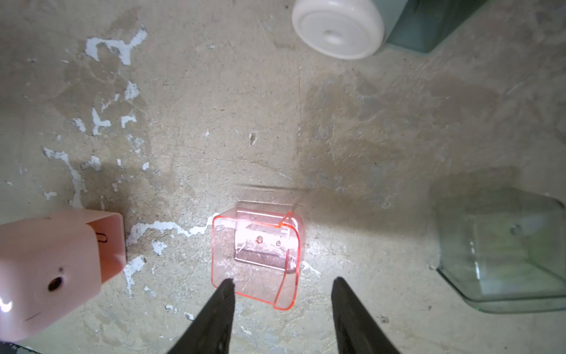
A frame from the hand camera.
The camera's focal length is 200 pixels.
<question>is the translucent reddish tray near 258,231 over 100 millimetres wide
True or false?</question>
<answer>false</answer>
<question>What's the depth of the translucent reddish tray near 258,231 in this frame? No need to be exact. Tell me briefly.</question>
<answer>Measured from the camera, the translucent reddish tray near 258,231 is 16 centimetres away.</answer>
